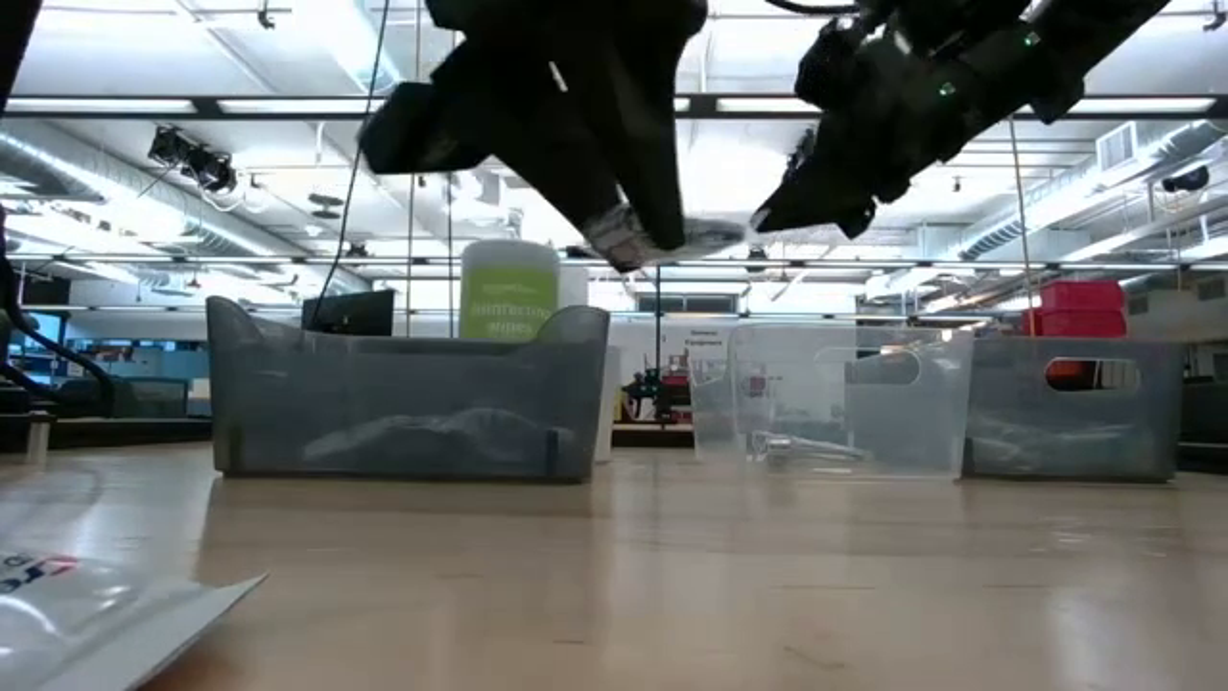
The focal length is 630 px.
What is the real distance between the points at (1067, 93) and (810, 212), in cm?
17.2
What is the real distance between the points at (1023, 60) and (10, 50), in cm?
59.8
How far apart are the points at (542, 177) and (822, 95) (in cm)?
30.5
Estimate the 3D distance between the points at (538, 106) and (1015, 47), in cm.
33.5
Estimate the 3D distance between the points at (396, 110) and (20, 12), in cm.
30.7
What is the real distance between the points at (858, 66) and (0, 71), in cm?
48.5
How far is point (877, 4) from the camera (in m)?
0.43
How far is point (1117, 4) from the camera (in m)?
0.37
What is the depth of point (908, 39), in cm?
42.1
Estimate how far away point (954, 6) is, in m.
0.39
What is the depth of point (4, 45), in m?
0.36
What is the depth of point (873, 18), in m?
0.39
